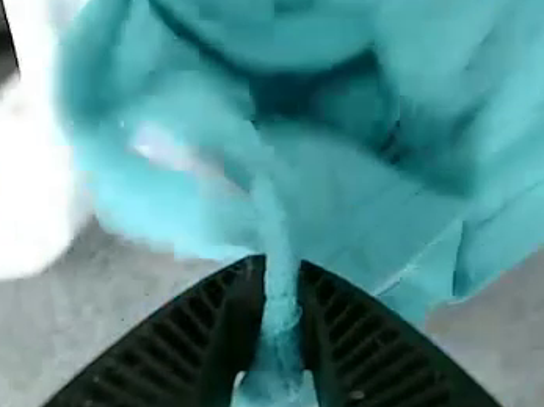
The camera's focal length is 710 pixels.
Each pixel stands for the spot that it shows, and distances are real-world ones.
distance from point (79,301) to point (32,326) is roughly 0.8 inches
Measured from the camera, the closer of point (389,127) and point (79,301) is point (389,127).
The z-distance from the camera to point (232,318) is 4.6 inches.
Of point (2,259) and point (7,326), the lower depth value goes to point (2,259).
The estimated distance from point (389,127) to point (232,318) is 4.0 inches.
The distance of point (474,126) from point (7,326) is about 7.0 inches.
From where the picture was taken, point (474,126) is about 7.9 inches away.
